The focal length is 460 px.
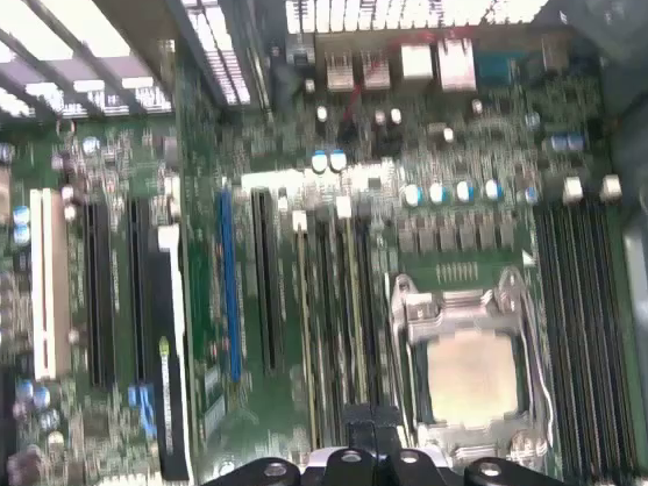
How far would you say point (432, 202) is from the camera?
235 mm

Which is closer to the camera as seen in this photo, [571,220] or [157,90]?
[157,90]

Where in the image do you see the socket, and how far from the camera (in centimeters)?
(475, 377), 22.0 centimeters

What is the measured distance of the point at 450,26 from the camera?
208 millimetres

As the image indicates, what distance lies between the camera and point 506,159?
239 mm

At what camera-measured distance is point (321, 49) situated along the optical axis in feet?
0.707

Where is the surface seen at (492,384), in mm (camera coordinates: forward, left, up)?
(220, -82, -69)

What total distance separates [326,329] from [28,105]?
0.174 m

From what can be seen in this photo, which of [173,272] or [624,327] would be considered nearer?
[173,272]

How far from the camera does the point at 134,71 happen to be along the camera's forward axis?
19.3 centimetres

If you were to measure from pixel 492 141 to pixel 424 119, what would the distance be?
38 mm

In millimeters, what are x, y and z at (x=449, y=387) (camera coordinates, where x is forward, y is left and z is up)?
(220, -61, -70)

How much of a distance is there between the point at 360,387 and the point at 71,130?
7.61 inches

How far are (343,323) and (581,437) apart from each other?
132 mm

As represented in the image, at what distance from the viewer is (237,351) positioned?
0.222 meters

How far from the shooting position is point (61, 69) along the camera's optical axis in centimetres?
18.7

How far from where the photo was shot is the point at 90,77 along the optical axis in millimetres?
195

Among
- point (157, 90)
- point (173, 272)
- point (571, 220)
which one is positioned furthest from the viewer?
point (571, 220)
